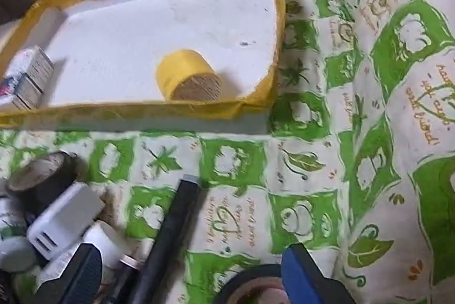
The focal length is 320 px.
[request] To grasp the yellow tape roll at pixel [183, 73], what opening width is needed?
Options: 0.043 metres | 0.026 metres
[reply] 0.043 metres
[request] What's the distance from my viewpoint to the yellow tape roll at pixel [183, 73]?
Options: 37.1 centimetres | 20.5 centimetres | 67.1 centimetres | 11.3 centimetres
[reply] 20.5 centimetres
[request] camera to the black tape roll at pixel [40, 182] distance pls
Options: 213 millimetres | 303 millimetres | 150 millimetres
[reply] 213 millimetres
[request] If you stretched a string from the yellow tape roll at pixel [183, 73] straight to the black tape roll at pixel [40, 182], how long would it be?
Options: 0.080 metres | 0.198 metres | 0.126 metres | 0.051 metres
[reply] 0.126 metres
